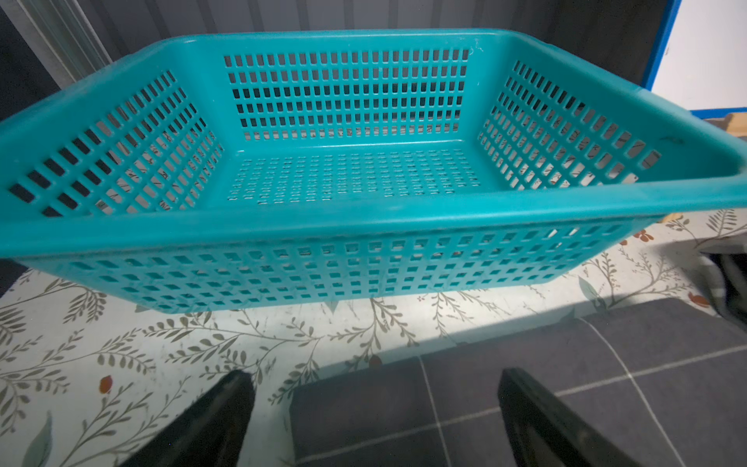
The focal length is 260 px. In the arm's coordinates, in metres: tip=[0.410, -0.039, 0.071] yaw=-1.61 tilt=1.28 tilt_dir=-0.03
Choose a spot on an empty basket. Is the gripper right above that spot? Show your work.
Empty basket: at (364, 226)
Spot straight below the gripper: (374, 414)
Offset right in the picture ≈ -0.001 m
Offset up in the picture ≈ 0.028 m
Picture right, in the arm's axes = (cos(yaw), sin(yaw)) = (cos(-1.61), sin(-1.61)) = (-0.039, -0.999)
Picture up, in the arm's axes = (-sin(yaw), cos(yaw)) = (0.999, -0.039)
Move = offset right * picture right + offset up * picture up = -0.001 * (-0.039, -0.999) + 0.028 * (0.999, -0.039) = (0.028, 0.000) m
Goal = tip + move = (0.410, -0.039) + (0.028, 0.000) = (0.438, -0.039) m
Length of the move = sqrt(0.028^2 + 0.000^2) = 0.028 m
Lined up (within 0.02 m)? 0.028 >= 0.02, so no
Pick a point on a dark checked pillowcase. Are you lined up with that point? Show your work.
Dark checked pillowcase: at (606, 364)
Spot straight below the gripper: (374, 414)
Offset right in the picture ≈ 0.120 m
Offset up in the picture ≈ 0.020 m
Picture right, in the arm's axes = (cos(yaw), sin(yaw)) = (cos(-1.61), sin(-1.61)) = (-0.039, -0.999)
Picture up, in the arm's axes = (-sin(yaw), cos(yaw)) = (0.999, -0.039)
Move = offset right * picture right + offset up * picture up = 0.120 * (-0.039, -0.999) + 0.020 * (0.999, -0.039) = (0.015, -0.121) m
Goal = tip + move = (0.410, -0.039) + (0.015, -0.121) = (0.425, -0.160) m
Length of the move = sqrt(0.015^2 + (-0.121)^2) = 0.122 m
Lined up (within 0.02 m)? 0.122 >= 0.02, so no
